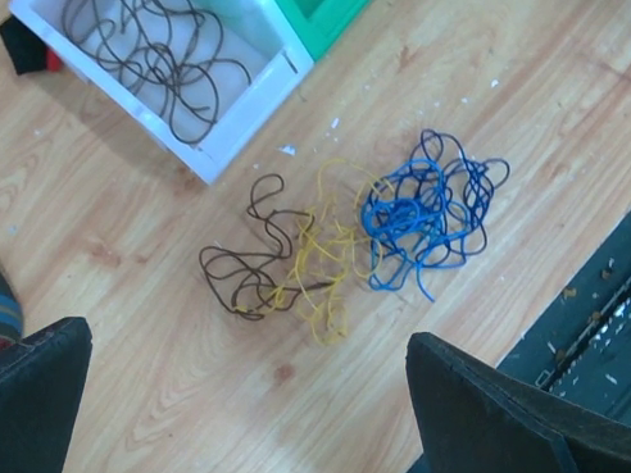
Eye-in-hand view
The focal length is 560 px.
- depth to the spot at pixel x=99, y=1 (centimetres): 42.9
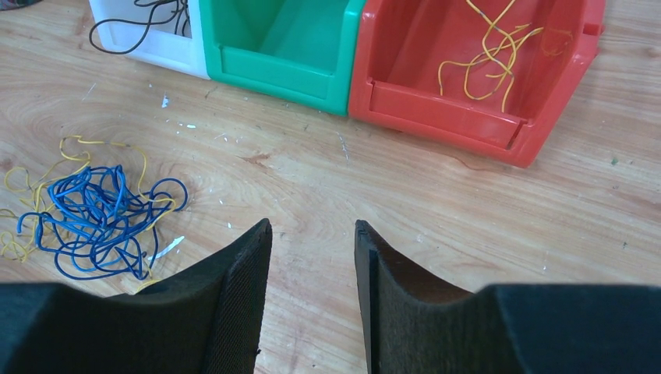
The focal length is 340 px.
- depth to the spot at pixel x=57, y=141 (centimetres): 32.2
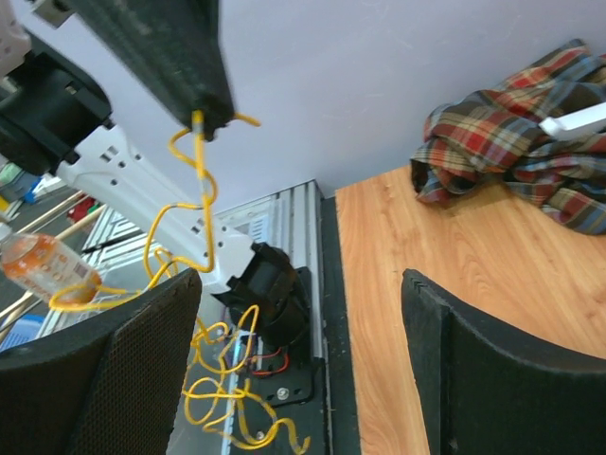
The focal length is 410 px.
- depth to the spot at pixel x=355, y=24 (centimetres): 57.5
